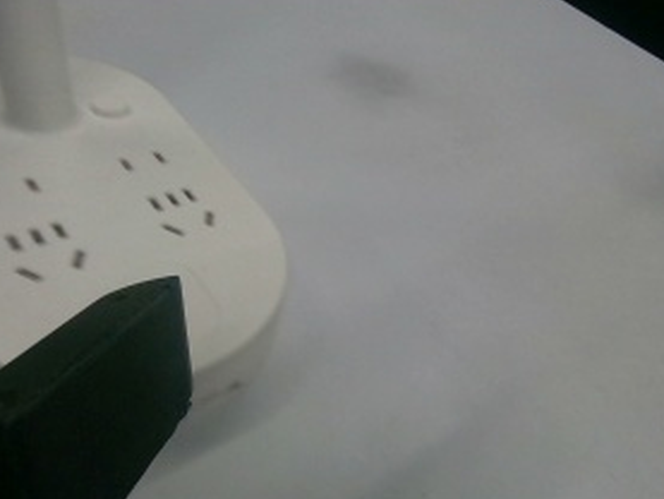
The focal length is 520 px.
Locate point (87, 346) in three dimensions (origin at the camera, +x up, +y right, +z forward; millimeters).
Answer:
(-12, -31, 69)

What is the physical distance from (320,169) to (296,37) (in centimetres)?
14.8

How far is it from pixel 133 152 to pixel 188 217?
41 millimetres

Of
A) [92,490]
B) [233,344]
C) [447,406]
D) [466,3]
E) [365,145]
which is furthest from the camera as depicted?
[466,3]

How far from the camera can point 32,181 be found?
191 millimetres

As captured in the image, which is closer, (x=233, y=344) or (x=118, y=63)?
(x=233, y=344)

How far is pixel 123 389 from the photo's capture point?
0.074 metres

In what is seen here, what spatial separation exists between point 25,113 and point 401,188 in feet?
0.565

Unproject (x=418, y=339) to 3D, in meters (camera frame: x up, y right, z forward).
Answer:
(-0.039, 0.037, 0.219)

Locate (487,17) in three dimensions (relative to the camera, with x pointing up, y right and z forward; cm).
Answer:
(22.8, 15.4, 50.0)

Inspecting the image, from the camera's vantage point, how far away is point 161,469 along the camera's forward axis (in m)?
0.167

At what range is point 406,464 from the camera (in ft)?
0.591

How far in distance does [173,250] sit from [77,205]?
3.7cm

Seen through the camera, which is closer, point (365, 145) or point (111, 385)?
point (111, 385)

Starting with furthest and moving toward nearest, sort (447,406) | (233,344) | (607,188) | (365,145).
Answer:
(607,188) → (365,145) → (447,406) → (233,344)

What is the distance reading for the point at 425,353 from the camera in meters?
0.215

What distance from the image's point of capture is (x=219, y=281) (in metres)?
0.176

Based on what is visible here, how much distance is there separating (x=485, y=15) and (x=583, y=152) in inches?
8.67

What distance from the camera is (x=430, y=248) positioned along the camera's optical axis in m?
0.260

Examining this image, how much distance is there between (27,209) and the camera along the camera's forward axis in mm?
182

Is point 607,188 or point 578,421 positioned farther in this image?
point 607,188

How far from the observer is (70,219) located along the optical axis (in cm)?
18.3

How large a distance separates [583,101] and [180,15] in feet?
1.042
